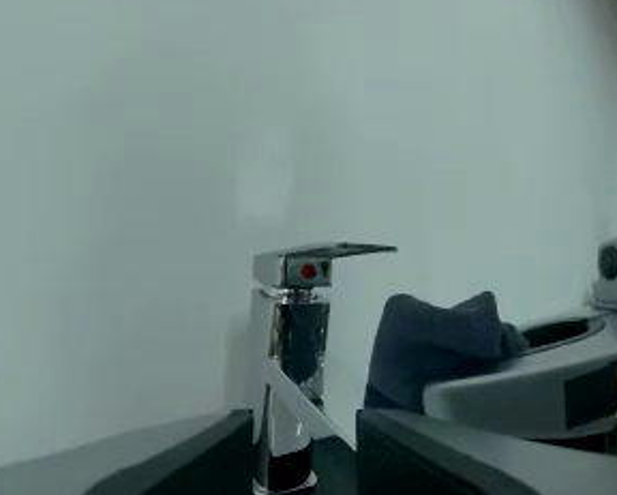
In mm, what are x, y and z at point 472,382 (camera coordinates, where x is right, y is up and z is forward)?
(62, -50, 108)

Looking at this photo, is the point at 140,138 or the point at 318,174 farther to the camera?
the point at 318,174

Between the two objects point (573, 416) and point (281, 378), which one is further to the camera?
point (281, 378)

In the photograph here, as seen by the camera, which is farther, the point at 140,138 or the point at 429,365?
the point at 140,138

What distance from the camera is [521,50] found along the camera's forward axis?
0.503 metres

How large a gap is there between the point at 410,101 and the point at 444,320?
30.3 centimetres

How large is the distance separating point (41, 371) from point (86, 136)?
16.1 cm

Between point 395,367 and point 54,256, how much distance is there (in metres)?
0.208

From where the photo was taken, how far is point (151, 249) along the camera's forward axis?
21.0 centimetres

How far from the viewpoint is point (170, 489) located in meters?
0.061

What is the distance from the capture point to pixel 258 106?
0.245 metres

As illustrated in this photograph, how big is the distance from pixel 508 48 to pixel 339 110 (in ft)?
1.433

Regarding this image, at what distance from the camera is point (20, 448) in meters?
0.159

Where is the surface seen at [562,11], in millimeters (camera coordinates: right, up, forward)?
(746, 696, 689)

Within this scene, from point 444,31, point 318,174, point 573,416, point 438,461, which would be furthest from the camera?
point 444,31

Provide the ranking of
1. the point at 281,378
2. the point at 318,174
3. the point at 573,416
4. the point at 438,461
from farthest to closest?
the point at 318,174, the point at 281,378, the point at 573,416, the point at 438,461

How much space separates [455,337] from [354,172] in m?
0.219

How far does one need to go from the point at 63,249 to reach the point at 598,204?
4.196ft

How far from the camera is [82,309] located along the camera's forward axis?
18.6 cm

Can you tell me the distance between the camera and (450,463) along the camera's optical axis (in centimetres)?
6.6

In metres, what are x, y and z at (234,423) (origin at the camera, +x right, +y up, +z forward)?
(-0.024, -0.057, 0.095)

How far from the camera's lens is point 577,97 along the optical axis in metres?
0.704

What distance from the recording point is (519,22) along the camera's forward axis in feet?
1.650
